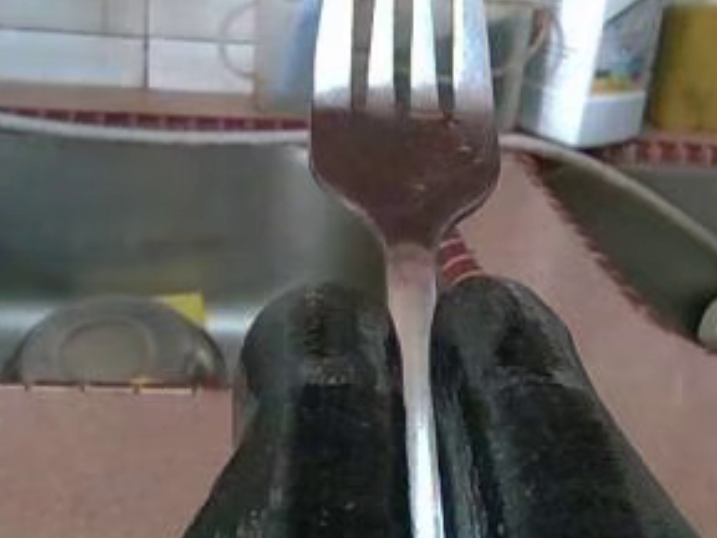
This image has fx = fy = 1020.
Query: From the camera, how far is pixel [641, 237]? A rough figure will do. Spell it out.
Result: six hundred eighty-nine millimetres
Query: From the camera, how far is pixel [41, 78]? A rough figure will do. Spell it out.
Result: six hundred eighty-six millimetres
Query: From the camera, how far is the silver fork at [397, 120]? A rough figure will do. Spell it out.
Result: one hundred twenty-nine millimetres
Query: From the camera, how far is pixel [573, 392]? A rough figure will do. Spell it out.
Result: seventy-seven millimetres
